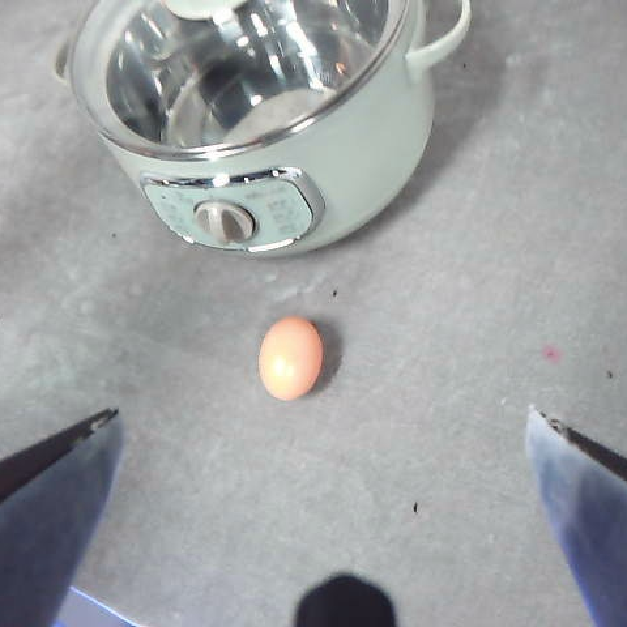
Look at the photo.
If this image were a map with north pointing down, which of the lid seen at [173, 85] or the knob seen at [221, 218] would lie further north?
Answer: The knob
If the egg seen at [291, 346] were stacked directly on top of the lid seen at [173, 85], which way would the egg seen at [291, 346] have to shift sideways in the image: left or right?
Answer: Left
On a round trip from its current spot to the lid seen at [173, 85] and back, does the gripper's outbound leg head left in the camera view?
Answer: Yes
